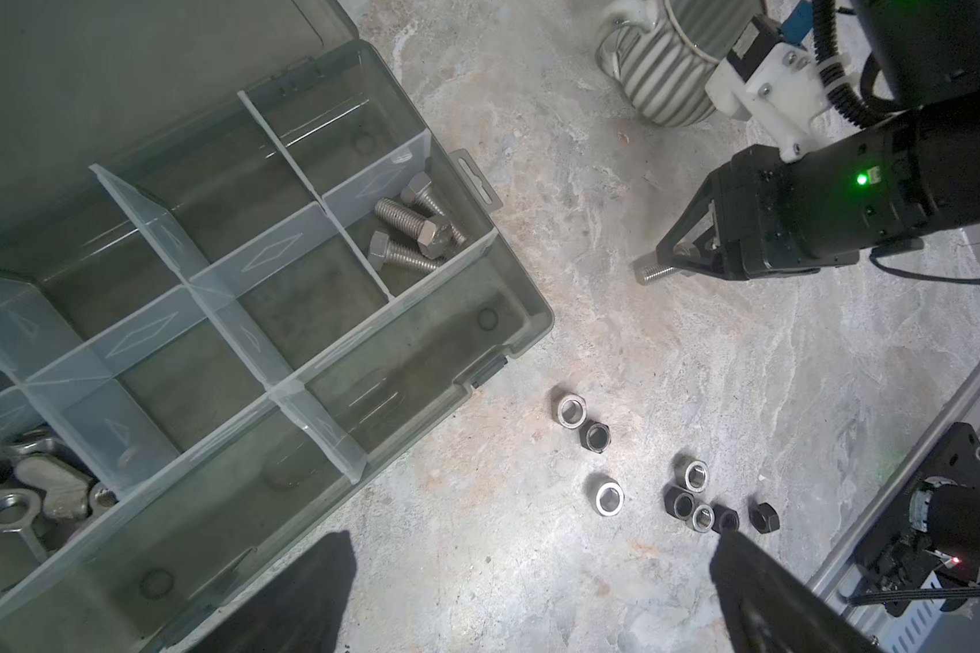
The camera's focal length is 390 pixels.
If this photo were rotated 360 degrees, which side would the striped grey-white mug near x=669, y=30 be on, right or left?
Right.

With the gripper at the image centre, which of its sides is more likely to bump the grey-green organizer case near x=140, y=332, right or left?
Left.

For a person standing opposite the camera and facing it, which side of the striped grey-white mug near x=669, y=30 is the sorted screw near x=416, y=194 on from their point of view, right or left?
Right.

